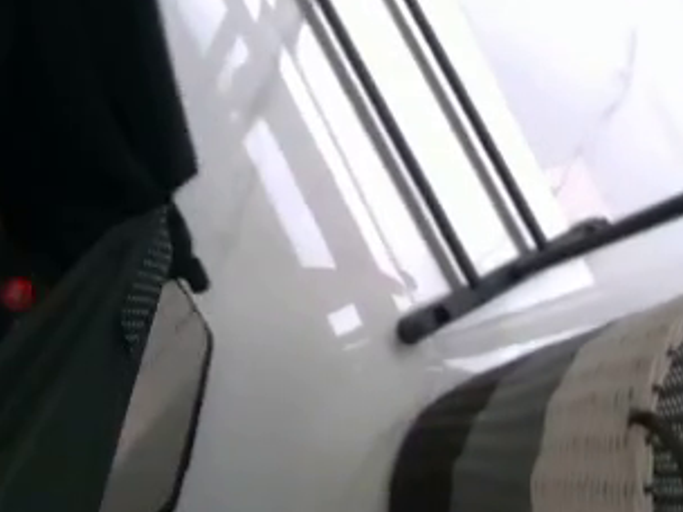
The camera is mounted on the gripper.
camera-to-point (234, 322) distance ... 97 centimeters
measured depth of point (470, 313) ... 109 centimeters
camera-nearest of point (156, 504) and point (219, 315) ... point (156, 504)
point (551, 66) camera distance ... 127 centimeters
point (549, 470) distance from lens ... 64 centimeters
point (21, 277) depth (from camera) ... 64 centimeters
